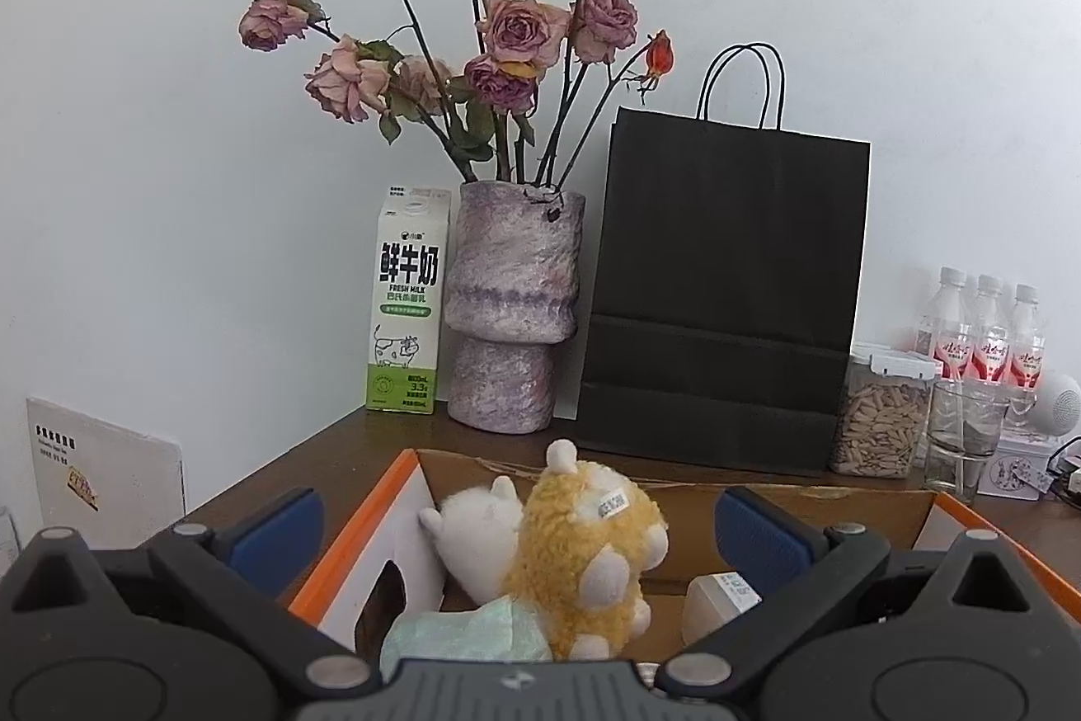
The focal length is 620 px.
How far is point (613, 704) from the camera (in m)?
0.054
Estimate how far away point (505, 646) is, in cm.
19.1
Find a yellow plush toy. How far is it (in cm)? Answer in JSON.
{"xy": [591, 530], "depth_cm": 21.8}
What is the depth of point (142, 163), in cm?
77.3
